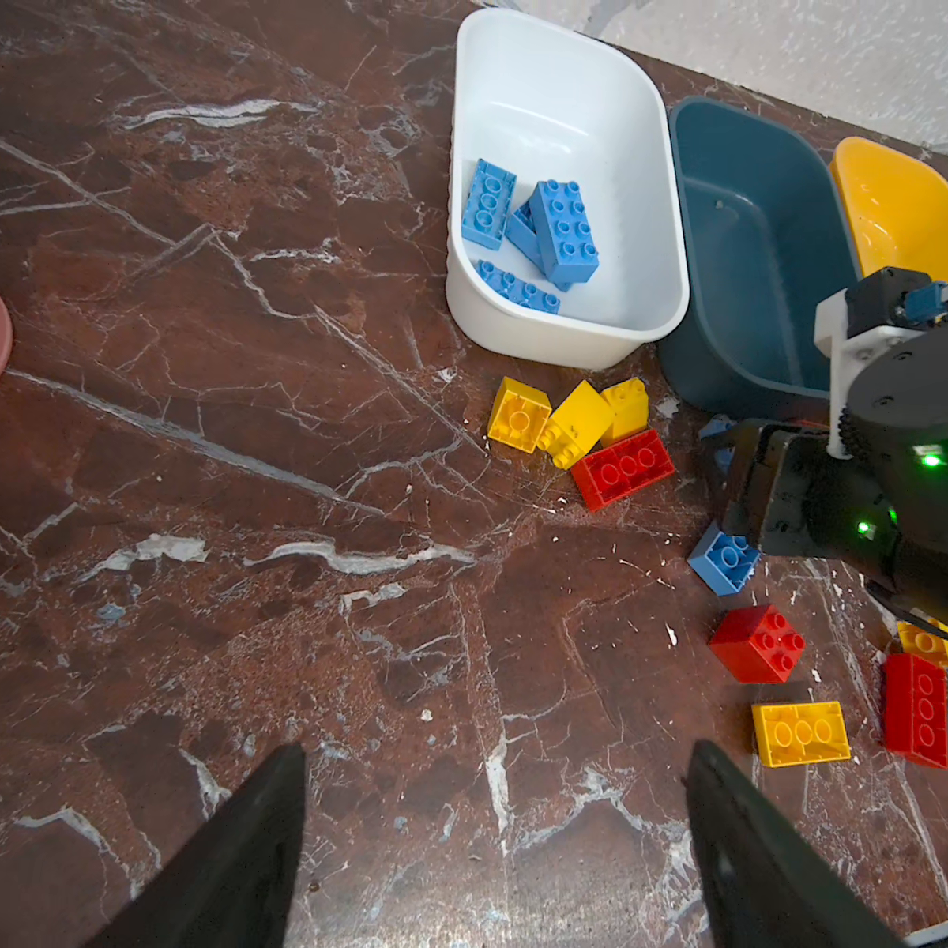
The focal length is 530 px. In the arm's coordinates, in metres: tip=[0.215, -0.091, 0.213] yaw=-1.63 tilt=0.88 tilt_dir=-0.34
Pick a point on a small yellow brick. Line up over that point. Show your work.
Small yellow brick: at (522, 406)
Going straight down, the gripper lands at: (369, 719)
Error right in the picture ≈ 0.079 m
Error up in the picture ≈ 0.170 m
Picture right, in the arm's axes = (cos(yaw), sin(yaw)) = (cos(-1.63), sin(-1.63)) = (-0.059, -0.998)
Picture up, in the arm's axes = (-sin(yaw), cos(yaw)) = (0.998, -0.059)
Move = error right × picture right + error up × picture up = 0.079 × (-0.059, -0.998) + 0.170 × (0.998, -0.059) = (0.165, -0.089) m
Goal = tip + move = (0.215, -0.091) + (0.165, -0.089) = (0.380, -0.180) m
Distance to move = √(0.165² + (-0.089)²) = 0.187 m
Lined up before moving (within 0.02 m)? 0.187 ≥ 0.02, so no
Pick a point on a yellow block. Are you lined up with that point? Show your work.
Yellow block: at (801, 732)
Going straight down, the gripper lands at: (369, 719)
Error right in the picture ≈ 0.268 m
Error up in the picture ≈ -0.010 m
Picture right, in the arm's axes = (cos(yaw), sin(yaw)) = (cos(-1.63), sin(-1.63)) = (-0.059, -0.998)
Picture up, in the arm's axes = (-sin(yaw), cos(yaw)) = (0.998, -0.059)
Move = error right × picture right + error up × picture up = 0.268 × (-0.059, -0.998) + (-0.010) × (0.998, -0.059) = (-0.026, -0.267) m
Goal = tip + move = (0.215, -0.091) + (-0.026, -0.267) = (0.189, -0.358) m
Distance to move = √((-0.026)² + (-0.267)²) = 0.268 m
Lined up (within 0.02 m)? 0.268 ≥ 0.02, so no
